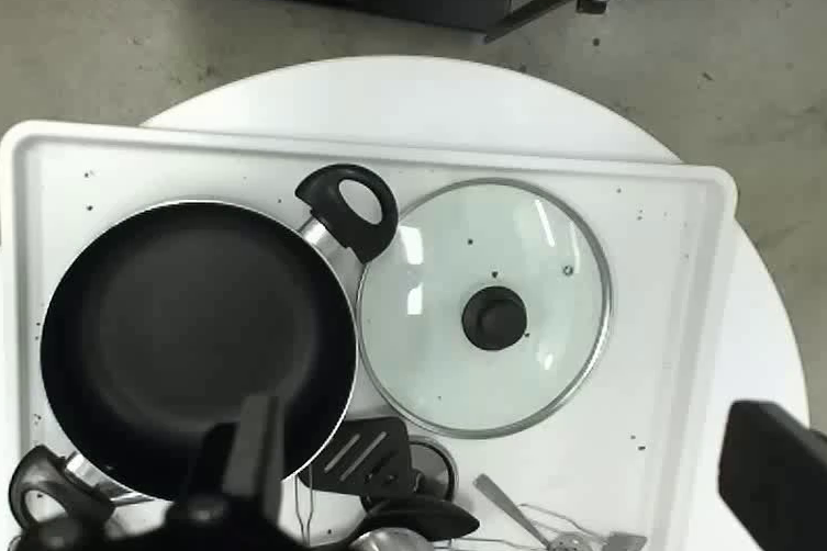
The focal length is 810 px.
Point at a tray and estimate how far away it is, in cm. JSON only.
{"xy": [665, 379], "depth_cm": 80.5}
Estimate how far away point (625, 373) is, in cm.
79.7
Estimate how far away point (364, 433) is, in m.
0.75
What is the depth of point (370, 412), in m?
0.77
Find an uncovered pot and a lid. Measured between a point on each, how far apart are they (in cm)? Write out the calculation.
Uncovered pot: pixel (198, 339), depth ≈ 73.9 cm
Lid: pixel (484, 308), depth ≈ 74.5 cm
Offset across the image ≈ 26.5 cm
Depth offset = 74.5 − 73.9 = 0.6 cm
Straight-line distance = √(offset across the image² + depth offset²) = √(26.5² + 0.6²) = 26.5 cm
